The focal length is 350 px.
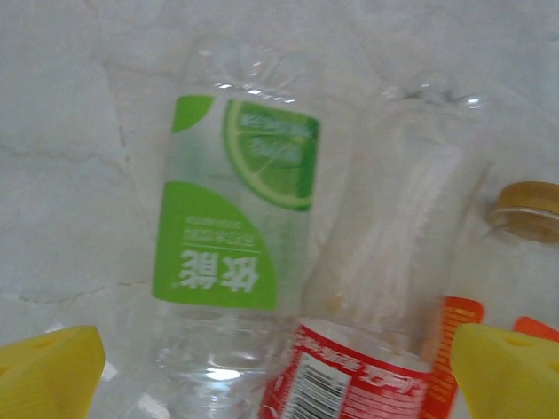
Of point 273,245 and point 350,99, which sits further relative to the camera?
point 350,99

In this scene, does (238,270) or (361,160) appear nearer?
(238,270)

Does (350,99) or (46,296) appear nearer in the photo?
(46,296)

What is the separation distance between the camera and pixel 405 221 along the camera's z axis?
0.150m

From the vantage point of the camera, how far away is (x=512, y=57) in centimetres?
21.6

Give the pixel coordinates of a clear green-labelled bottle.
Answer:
[230,255]

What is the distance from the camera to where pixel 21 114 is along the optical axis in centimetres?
15.5

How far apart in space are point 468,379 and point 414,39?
0.603 feet

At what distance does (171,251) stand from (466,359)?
92 millimetres

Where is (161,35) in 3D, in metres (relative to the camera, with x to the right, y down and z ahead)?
(-0.058, -0.086, 0.170)

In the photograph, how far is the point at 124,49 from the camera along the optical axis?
6.52 inches

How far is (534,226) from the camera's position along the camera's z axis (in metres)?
0.177

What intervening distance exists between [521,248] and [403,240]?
0.381 ft

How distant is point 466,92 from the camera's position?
8.19 inches

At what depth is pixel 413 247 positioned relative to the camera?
0.483 ft

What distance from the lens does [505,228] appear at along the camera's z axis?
205 mm

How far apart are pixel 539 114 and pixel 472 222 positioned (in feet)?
0.278

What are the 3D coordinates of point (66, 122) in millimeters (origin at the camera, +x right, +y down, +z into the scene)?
(-99, -40, 159)
